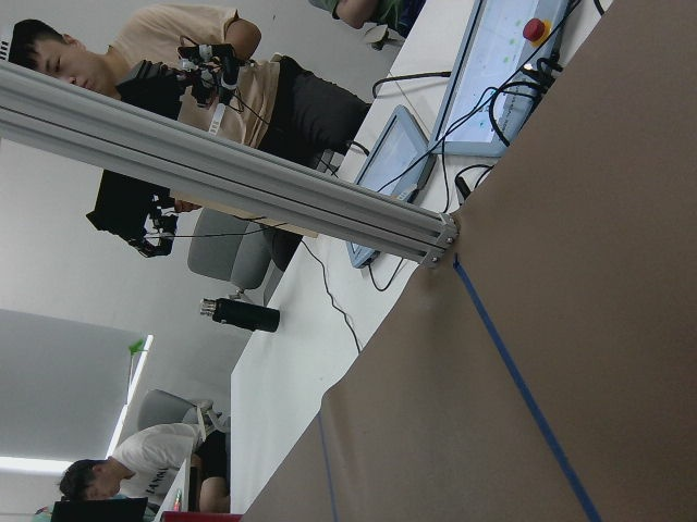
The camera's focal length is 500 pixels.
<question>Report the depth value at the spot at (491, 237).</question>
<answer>0.570 m</answer>
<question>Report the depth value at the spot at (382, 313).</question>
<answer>0.961 m</answer>
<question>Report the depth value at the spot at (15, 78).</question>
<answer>0.426 m</answer>
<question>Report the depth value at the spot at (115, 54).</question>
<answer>1.419 m</answer>
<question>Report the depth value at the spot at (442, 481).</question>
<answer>0.546 m</answer>
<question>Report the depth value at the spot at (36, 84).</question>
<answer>0.433 m</answer>
